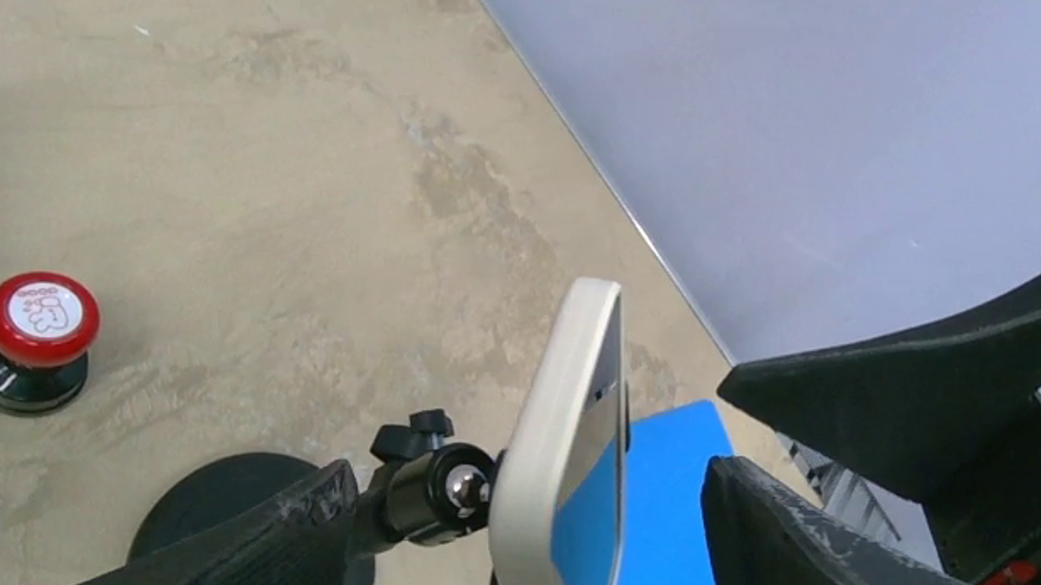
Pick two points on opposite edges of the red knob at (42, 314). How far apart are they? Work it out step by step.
Physical span ~ 3.6 cm
Endpoints: (42, 272), (42, 367)
Span in the image = 367 - 272 = 95 px
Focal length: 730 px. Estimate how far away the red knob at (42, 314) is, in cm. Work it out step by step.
Distance from the camera = focal length * physical span / span in the image = 730 * 3.6 / 95 = 27.7 cm
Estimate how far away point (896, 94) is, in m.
0.53
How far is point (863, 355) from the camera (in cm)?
21.2
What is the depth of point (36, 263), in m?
0.34
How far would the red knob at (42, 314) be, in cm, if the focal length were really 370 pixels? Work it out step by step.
Distance from the camera = focal length * physical span / span in the image = 370 * 3.6 / 95 = 14.0 cm
